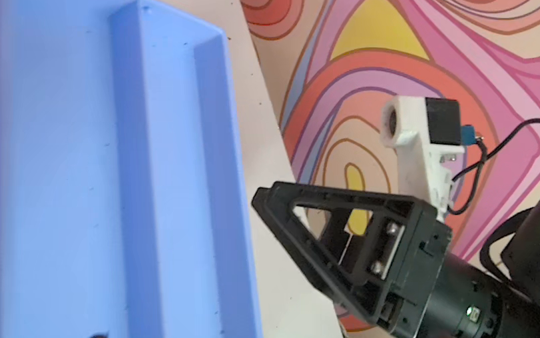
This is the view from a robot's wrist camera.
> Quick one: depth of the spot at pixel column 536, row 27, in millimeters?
451 millimeters
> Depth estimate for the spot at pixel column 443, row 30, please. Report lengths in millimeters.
491 millimeters
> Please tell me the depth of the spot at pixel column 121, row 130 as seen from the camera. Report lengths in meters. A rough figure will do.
0.19 meters
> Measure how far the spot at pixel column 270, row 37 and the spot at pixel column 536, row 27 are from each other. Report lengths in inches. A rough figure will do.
12 inches
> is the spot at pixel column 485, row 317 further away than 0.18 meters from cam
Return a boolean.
true
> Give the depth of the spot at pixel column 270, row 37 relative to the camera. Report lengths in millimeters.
586 millimeters
